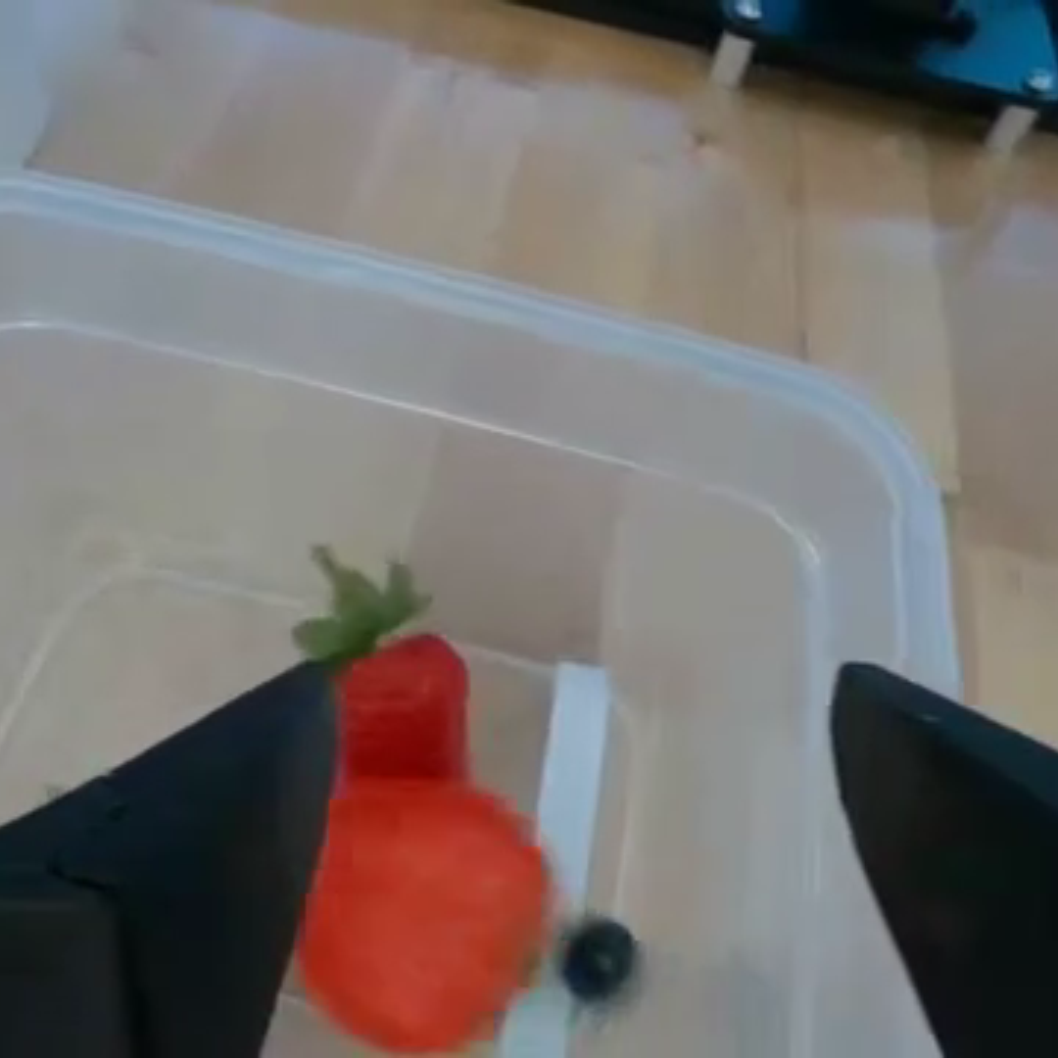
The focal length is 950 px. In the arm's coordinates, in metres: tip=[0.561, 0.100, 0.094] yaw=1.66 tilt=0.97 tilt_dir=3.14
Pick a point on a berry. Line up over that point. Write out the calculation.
Berry: at (412, 912)
Spot straight below the gripper: (523, 846)
Offset right in the picture ≈ -0.018 m
Offset up in the picture ≈ -0.011 m
Picture right, in the arm's axes = (cos(yaw), sin(yaw)) = (cos(1.66), sin(1.66)) = (-0.089, 0.996)
Picture up, in the arm's axes = (-sin(yaw), cos(yaw)) = (-0.996, -0.089)
Move = offset right × picture right + offset up × picture up = -0.018 × (-0.089, 0.996) + (-0.011) × (-0.996, -0.089) = (0.013, -0.017) m
Target = tip + move = (0.561, 0.100) + (0.013, -0.017) = (0.574, 0.083) m
Distance to move = √(0.013² + (-0.017)²) = 0.021 m
Lined up before moving (within 0.02 m)? 0.021 ≥ 0.02, so no
